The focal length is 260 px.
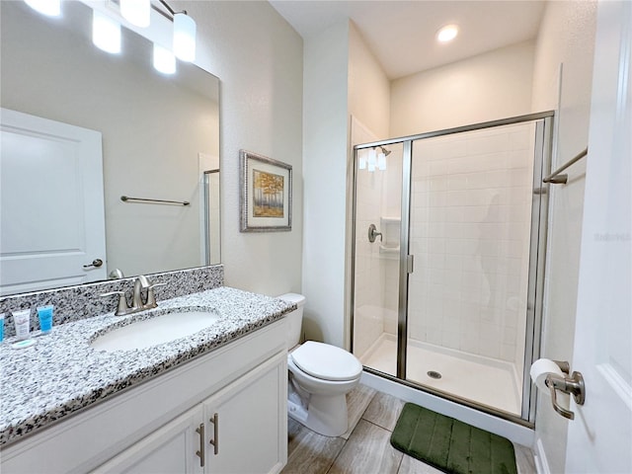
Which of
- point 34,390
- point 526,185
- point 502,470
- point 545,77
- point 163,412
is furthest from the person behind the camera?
point 526,185

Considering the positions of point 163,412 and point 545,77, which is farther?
point 545,77

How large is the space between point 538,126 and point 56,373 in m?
2.29

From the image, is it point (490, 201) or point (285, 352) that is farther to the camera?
point (490, 201)

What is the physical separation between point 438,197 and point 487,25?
1256mm

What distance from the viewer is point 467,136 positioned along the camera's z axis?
214 cm

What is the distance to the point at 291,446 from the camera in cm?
142

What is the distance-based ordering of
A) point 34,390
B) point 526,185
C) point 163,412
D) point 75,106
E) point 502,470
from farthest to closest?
point 526,185 > point 502,470 > point 75,106 > point 163,412 > point 34,390

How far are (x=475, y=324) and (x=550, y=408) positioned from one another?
1.13 meters

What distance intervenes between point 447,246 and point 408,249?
53 centimetres

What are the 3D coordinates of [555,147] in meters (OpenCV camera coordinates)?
(1.25, -0.47, 1.34)

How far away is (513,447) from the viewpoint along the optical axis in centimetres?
142

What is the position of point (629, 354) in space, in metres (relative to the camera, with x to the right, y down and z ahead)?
(0.44, 0.16, 0.36)

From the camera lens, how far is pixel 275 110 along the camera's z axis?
1.79 m

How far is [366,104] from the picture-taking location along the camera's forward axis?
2.14 m

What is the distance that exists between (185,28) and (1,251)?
3.59 ft

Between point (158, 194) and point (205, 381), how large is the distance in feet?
2.89

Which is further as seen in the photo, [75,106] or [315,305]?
[315,305]

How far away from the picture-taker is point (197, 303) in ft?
3.86

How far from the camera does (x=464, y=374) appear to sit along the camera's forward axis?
79.6 inches

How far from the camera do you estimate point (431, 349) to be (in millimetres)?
2354

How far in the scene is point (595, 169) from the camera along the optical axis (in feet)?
1.65

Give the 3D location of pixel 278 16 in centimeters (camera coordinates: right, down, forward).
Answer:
(-26, -153, 178)
